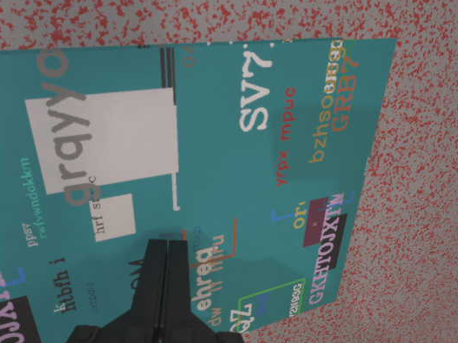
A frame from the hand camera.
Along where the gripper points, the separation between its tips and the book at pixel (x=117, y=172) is 0.8 centimetres.
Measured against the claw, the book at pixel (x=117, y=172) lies left.
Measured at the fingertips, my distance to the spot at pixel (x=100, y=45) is 9.3 centimetres.
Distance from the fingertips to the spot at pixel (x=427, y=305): 35.8 centimetres.
